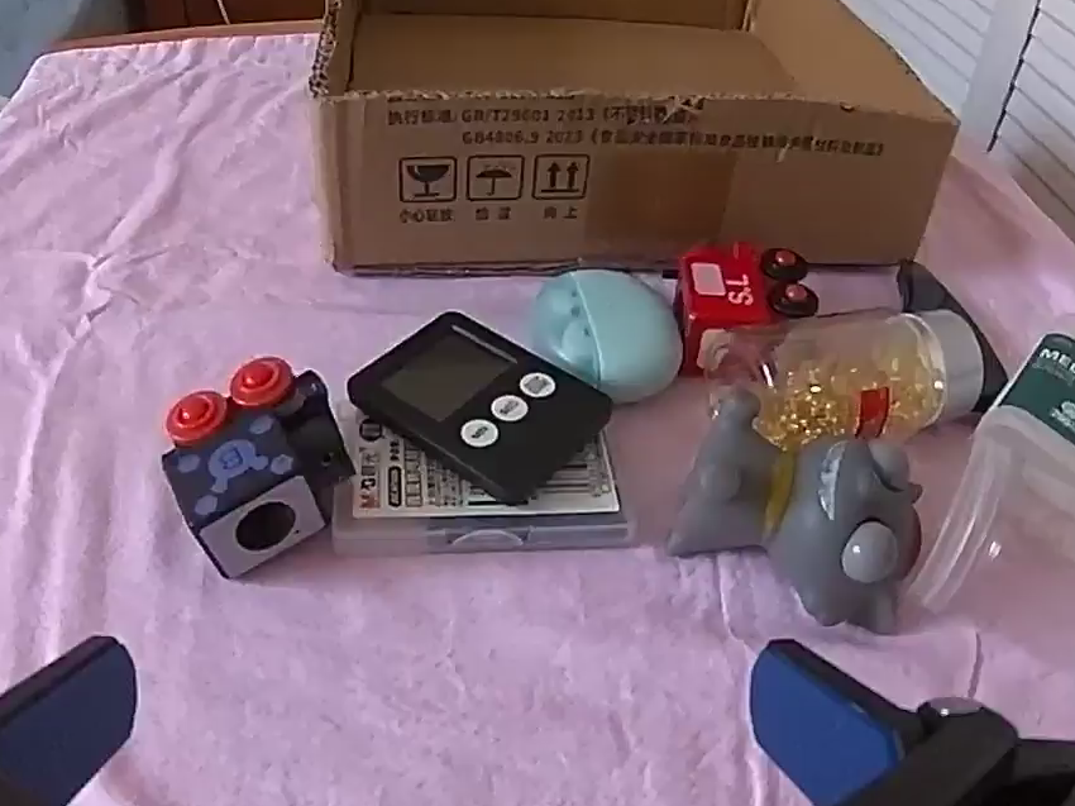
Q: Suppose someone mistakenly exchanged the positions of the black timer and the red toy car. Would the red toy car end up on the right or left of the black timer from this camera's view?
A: left
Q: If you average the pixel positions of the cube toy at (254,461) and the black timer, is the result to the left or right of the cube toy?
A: right
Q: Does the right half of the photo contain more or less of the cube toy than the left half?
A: less
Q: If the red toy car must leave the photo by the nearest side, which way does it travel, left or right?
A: right
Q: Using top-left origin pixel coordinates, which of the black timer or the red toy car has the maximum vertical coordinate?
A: the black timer
